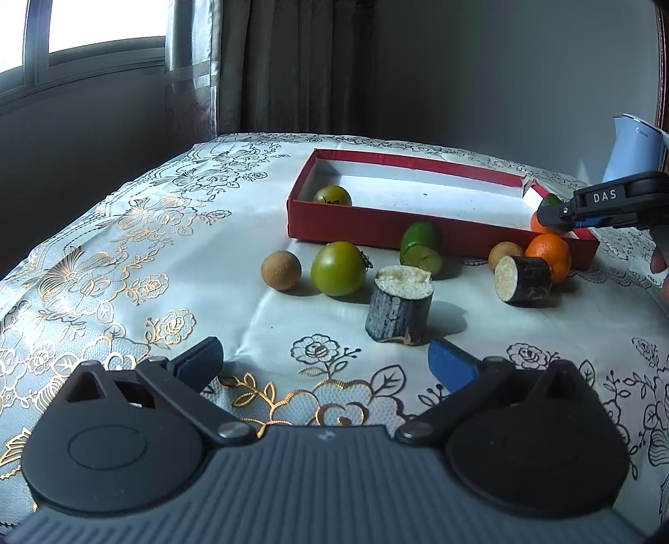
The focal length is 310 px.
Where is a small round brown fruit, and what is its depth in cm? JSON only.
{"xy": [282, 269], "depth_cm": 19.1}
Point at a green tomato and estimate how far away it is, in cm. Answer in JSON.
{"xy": [340, 265], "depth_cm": 18.4}
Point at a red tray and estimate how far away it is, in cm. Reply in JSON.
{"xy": [479, 208], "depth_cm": 33.7}
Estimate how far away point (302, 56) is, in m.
0.778
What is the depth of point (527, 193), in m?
0.375
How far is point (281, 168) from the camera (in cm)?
41.8
